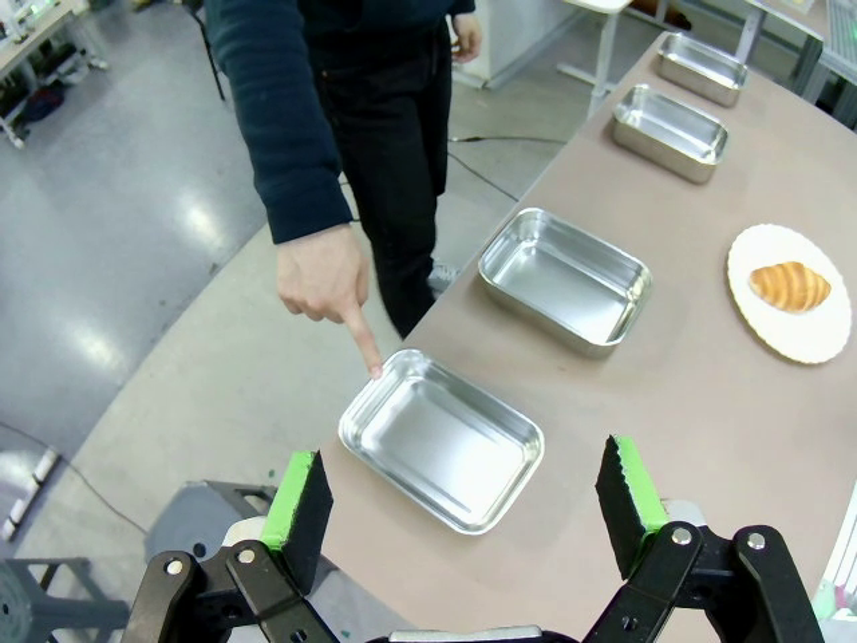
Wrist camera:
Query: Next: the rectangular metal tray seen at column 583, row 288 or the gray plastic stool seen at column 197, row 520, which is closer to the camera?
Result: the rectangular metal tray
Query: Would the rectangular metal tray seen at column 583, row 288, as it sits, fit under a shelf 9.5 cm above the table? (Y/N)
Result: Y
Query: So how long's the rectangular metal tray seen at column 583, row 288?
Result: 19.1 cm
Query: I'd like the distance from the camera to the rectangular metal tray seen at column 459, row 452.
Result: 50.4 cm
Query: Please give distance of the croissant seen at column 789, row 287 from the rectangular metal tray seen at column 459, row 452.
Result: 48.2 cm
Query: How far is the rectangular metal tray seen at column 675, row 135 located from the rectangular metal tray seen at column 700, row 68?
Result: 26.4 cm
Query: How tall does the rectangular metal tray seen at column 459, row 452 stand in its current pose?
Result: 4.7 cm
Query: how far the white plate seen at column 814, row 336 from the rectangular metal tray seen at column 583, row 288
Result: 34.2 cm
